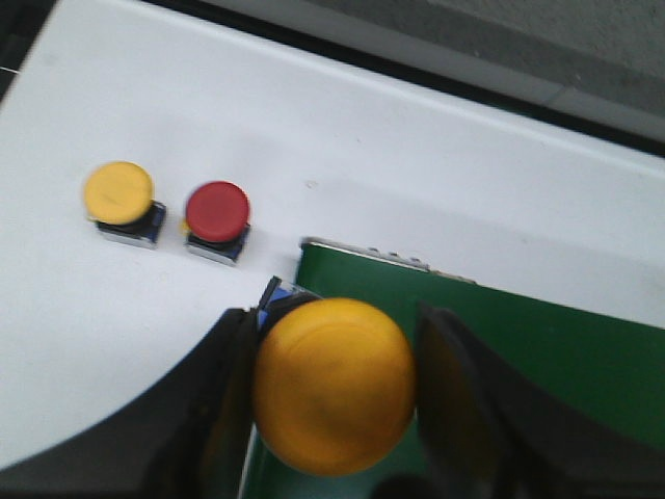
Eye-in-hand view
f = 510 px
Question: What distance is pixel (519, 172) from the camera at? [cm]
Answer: 43.0

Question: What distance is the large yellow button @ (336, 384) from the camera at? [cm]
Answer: 10.9

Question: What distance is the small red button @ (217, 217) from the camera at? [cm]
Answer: 29.5

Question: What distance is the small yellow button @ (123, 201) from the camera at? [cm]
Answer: 28.9

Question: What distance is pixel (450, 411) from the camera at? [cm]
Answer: 9.7

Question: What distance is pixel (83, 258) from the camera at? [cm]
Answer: 34.5

